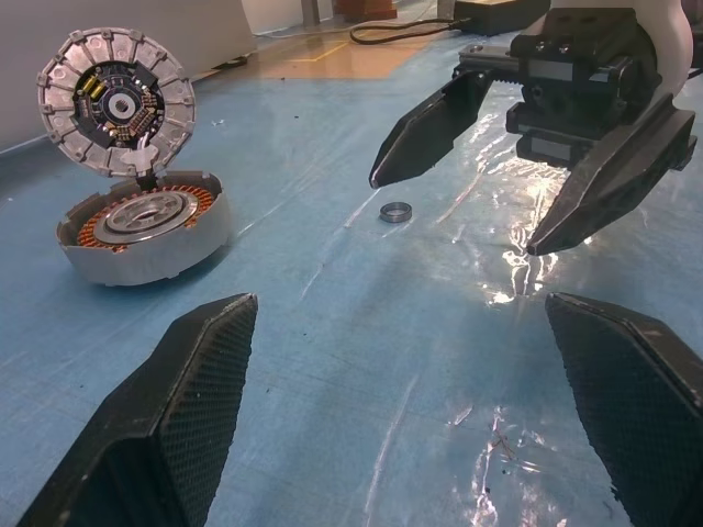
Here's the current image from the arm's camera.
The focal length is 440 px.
the lid at (115, 104) camera range: 25 cm.
the housing at (144, 225) distance to camera: 23 cm.
range to the surface at (153, 496): 6 cm.
the surface at (281, 74) depth from viewpoint: 62 cm.
the surface at (558, 509) camera depth: 13 cm.
closer to camera (the surface at (636, 466) vs the surface at (415, 71)): The surface at (636, 466).
